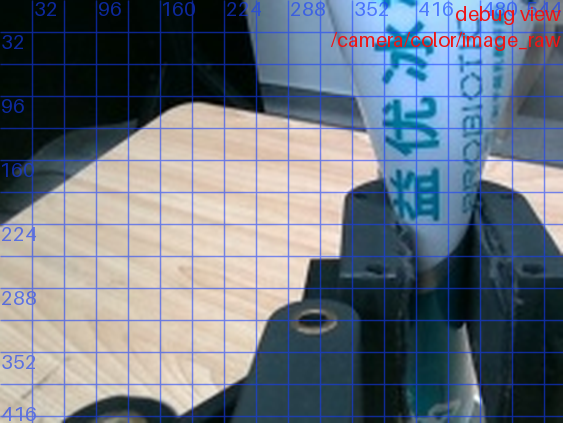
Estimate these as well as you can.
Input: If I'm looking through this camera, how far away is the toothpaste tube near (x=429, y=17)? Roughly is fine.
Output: 7 centimeters
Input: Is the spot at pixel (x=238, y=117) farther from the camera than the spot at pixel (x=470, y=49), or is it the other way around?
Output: the spot at pixel (x=238, y=117)
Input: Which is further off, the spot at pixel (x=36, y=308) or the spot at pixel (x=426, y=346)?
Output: the spot at pixel (x=36, y=308)
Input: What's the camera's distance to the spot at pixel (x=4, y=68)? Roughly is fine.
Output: 133 centimeters
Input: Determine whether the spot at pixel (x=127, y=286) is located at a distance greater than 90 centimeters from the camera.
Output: no
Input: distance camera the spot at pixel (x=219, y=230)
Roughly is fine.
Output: 41 centimeters
